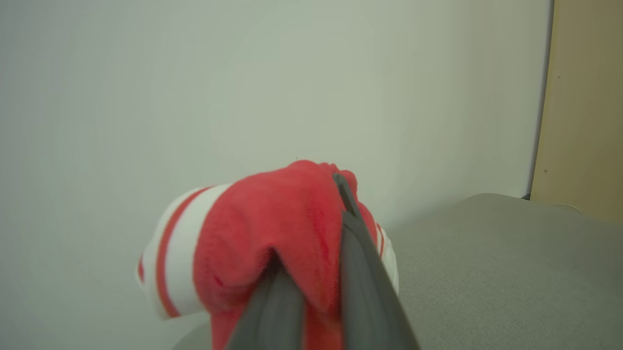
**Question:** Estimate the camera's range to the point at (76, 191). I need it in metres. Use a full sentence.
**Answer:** The estimated depth of the point at (76, 191) from the camera is 0.399 m.

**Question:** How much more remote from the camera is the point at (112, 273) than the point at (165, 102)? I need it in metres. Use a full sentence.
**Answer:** The depth gap between the point at (165, 102) and the farther point at (112, 273) is 0.065 m.

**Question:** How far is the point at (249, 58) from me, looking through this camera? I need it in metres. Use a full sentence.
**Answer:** By my estimate, the point at (249, 58) is 0.433 m from the camera.

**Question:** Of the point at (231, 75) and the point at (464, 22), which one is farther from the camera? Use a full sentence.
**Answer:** When the point at (464, 22) and the point at (231, 75) are compared by camera distance, the farther is the point at (464, 22).

